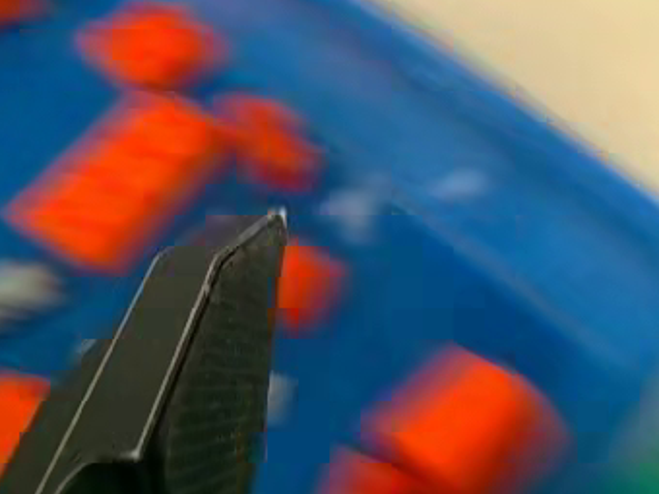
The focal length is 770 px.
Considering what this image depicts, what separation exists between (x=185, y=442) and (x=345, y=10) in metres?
0.18

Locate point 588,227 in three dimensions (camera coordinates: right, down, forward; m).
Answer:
(0.074, -0.006, 0.214)

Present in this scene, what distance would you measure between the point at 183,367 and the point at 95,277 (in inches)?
6.67

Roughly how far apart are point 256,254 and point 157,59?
0.19 m

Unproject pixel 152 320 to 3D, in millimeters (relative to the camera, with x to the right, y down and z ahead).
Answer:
(-16, 7, 71)

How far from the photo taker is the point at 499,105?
0.22 metres

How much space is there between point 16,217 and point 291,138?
0.09 m

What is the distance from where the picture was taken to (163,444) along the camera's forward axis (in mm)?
62

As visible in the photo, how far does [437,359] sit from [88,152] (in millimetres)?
127

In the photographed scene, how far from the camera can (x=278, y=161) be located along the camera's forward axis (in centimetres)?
24.7

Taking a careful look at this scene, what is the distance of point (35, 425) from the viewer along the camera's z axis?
6.5cm

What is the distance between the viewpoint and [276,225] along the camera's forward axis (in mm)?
97

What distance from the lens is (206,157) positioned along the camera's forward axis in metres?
0.24

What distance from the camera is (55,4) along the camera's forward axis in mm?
280

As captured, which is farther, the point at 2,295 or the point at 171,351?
the point at 2,295

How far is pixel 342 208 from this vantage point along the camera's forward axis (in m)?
0.24

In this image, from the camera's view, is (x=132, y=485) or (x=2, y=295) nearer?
(x=132, y=485)

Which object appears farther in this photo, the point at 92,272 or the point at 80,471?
the point at 92,272

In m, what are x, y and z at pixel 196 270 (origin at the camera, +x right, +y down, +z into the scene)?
(-0.013, 0.002, 0.077)

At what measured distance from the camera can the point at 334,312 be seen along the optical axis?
0.731 ft
